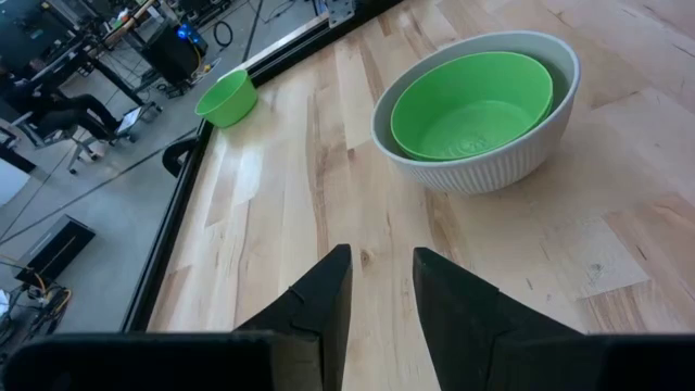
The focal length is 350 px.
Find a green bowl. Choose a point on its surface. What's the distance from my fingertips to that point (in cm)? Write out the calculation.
Where the fingertips would meet: at (382, 262), depth ≈ 11.0 cm
Green bowl: at (474, 103), depth ≈ 31.6 cm
Forward = object depth − fingertip depth = 31.6 − 11.0 = 20.6 cm
Right of the fingertips ≈ 10.1 cm
Down from the fingertips ≈ -10.7 cm
Total distance = √(forward² + right² + down²) = √(20.6² + 10.1² + (-10.7)²) = 25.3 cm
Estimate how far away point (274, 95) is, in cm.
67.6
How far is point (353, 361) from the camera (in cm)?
25.3
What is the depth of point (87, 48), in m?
3.049
